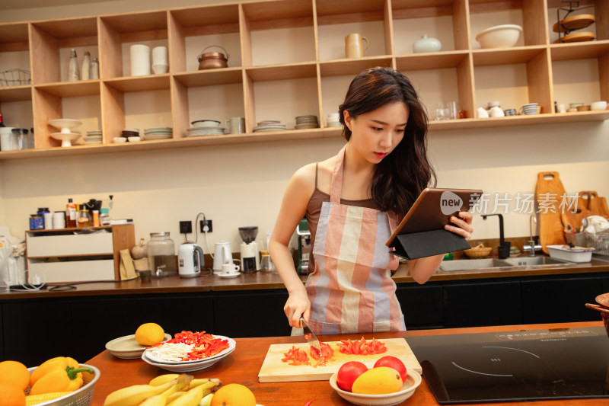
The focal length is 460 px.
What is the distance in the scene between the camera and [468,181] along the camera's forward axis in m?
3.23

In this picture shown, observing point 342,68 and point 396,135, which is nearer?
point 396,135

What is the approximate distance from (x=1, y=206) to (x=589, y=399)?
12.4 feet

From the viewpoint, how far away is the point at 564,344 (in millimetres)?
1198

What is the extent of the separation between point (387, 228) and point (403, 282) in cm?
106

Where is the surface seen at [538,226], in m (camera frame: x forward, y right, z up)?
(3.19, 1.63, -0.16)

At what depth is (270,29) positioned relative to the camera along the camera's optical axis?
10.8 ft

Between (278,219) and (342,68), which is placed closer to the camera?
(278,219)

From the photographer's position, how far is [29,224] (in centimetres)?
331

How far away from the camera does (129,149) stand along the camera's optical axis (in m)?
3.29

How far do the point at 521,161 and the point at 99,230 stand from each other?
291 cm

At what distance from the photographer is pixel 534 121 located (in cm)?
305

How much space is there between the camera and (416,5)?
10.4 ft

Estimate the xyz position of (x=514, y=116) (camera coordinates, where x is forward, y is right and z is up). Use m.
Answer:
(2.89, 1.33, 0.55)

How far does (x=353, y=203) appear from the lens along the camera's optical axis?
5.30 feet

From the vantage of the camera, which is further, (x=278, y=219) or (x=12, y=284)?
(x=12, y=284)

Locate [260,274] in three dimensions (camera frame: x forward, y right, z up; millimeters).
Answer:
(2951, -282, -461)

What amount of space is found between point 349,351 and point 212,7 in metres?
2.57

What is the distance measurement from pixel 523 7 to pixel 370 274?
2601 mm

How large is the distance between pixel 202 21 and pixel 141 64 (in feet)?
1.72

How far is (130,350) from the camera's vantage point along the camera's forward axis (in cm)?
125
